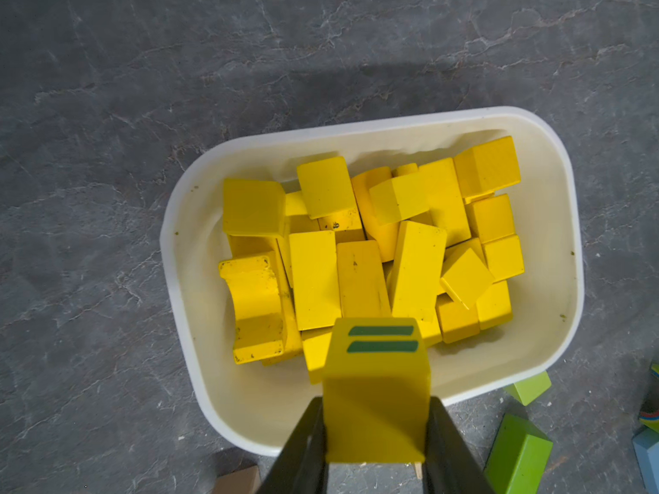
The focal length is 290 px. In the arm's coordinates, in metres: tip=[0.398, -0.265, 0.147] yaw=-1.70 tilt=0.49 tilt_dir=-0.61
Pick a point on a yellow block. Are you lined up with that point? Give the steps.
Yellow block: pixel (376, 372)
Where the gripper would land: (372, 414)
Offset right in the picture ~ -0.003 m
Offset up in the picture ~ 0.021 m
Picture right, in the arm's axes = (cos(yaw), sin(yaw)) = (cos(-1.70), sin(-1.70)) = (-0.129, -0.992)
Picture up, in the arm's axes = (-sin(yaw), cos(yaw)) = (0.992, -0.129)
Move = offset right * picture right + offset up * picture up = -0.003 * (-0.129, -0.992) + 0.021 * (0.992, -0.129) = (0.021, 0.000) m
New position = tip + move = (0.398, -0.265) + (0.021, 0.000) = (0.419, -0.265) m
Length of the move = sqrt(0.021**2 + 0.000**2) = 0.021 m
Lined up (within 0.02 m)? 0.021 >= 0.02, so no
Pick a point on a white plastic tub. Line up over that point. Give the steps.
White plastic tub: pixel (252, 399)
Where the gripper would land: (372, 414)
Offset right in the picture ~ -0.053 m
Offset up in the picture ~ -0.037 m (measured parallel to the ground, though from here the point appears above the landing spot)
Picture right, in the arm's axes = (cos(yaw), sin(yaw)) = (cos(-1.70), sin(-1.70)) = (-0.129, -0.992)
Picture up, in the arm's axes = (-sin(yaw), cos(yaw)) = (0.992, -0.129)
Move = offset right * picture right + offset up * picture up = -0.053 * (-0.129, -0.992) + (-0.037) * (0.992, -0.129) = (-0.030, 0.057) m
New position = tip + move = (0.398, -0.265) + (-0.030, 0.057) = (0.368, -0.208) m
Length of the move = sqrt((-0.030)**2 + 0.057**2) = 0.064 m
Lined up already (within 0.02 m)? 0.064 >= 0.02, so no
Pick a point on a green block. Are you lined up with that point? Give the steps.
Green block: pixel (520, 453)
Where the gripper would land: (372, 414)
Offset right in the picture ~ 0.150 m
Offset up in the picture ~ -0.111 m
Picture right, in the arm's axes = (cos(yaw), sin(yaw)) = (cos(-1.70), sin(-1.70)) = (-0.129, -0.992)
Picture up, in the arm's axes = (-sin(yaw), cos(yaw)) = (0.992, -0.129)
Move = offset right * picture right + offset up * picture up = 0.150 * (-0.129, -0.992) + (-0.111) * (0.992, -0.129) = (-0.129, -0.134) m
New position = tip + move = (0.398, -0.265) + (-0.129, -0.134) = (0.269, -0.399) m
Length of the move = sqrt((-0.129)**2 + (-0.134)**2) = 0.186 m
Lined up (within 0.02 m)? 0.186 >= 0.02, so no
